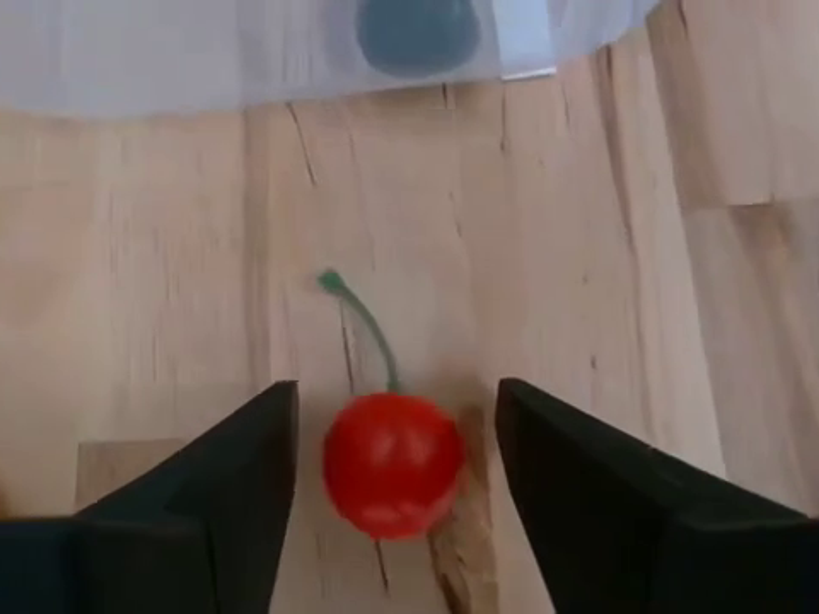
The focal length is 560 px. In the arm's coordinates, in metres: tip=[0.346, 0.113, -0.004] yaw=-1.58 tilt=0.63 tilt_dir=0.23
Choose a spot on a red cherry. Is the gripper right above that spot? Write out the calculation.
Red cherry: pixel (394, 442)
Spot straight below the gripper: (405, 404)
Offset right in the picture ≈ -0.002 m
Offset up in the picture ≈ -0.008 m
Picture right, in the arm's axes = (cos(yaw), sin(yaw)) = (cos(-1.58), sin(-1.58)) = (-0.009, -1.000)
Picture up, in the arm's axes = (-sin(yaw), cos(yaw)) = (1.000, -0.009)
Move = offset right × picture right + offset up × picture up = -0.002 × (-0.009, -1.000) + (-0.008) × (1.000, -0.009) = (-0.008, 0.002) m
Goal = tip + move = (0.346, 0.113) + (-0.008, 0.002) = (0.338, 0.115) m
Distance to move = √((-0.008)² + 0.002²) = 0.008 m
Lined up (within 0.02 m)? 0.008 < 0.02, so yes
